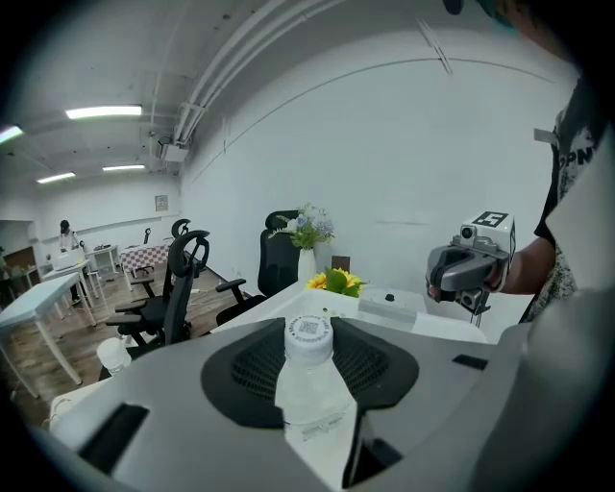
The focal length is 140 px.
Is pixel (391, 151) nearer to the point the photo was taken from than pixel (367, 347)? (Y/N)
N
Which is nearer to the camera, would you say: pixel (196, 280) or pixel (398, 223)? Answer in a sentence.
Between pixel (196, 280) and pixel (398, 223), the one closer to the camera is pixel (398, 223).
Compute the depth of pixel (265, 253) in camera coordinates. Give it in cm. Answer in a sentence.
The distance from the camera to pixel (265, 253) is 120.9 cm.
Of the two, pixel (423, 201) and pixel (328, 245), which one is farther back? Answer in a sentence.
When pixel (423, 201) and pixel (328, 245) are compared by camera distance, the farther is pixel (328, 245).
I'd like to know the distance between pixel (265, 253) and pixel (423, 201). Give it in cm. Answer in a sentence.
The segment joining pixel (265, 253) and pixel (423, 201) has a length of 116.8 cm.
